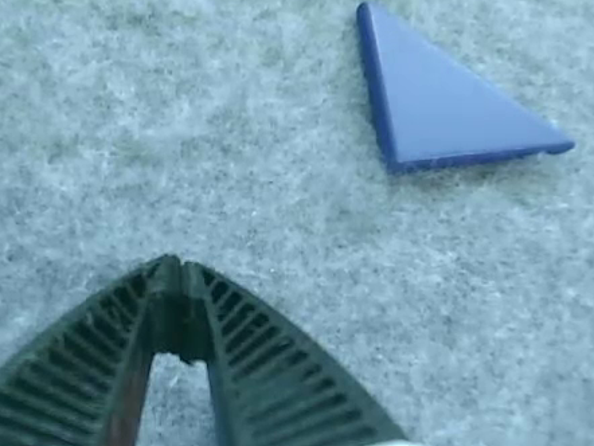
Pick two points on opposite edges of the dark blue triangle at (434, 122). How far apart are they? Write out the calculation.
Physical span ≈ 3.3 cm
Edge pixels: (400, 173), (469, 72)
Apparent span = √((469 - 400)² + (173 - 72)²) = 122 px
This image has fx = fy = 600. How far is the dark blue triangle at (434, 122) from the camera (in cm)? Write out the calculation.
Depth = focal length · physical span / apparent span = 600 · 3.3 / 122 = 16.2 cm
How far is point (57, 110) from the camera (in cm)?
15.6
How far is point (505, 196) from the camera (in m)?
0.158
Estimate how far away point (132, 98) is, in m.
0.158
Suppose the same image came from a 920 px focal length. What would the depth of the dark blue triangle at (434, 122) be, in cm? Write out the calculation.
Depth = focal length · physical span / apparent span = 920 · 3.3 / 122 = 24.9 cm
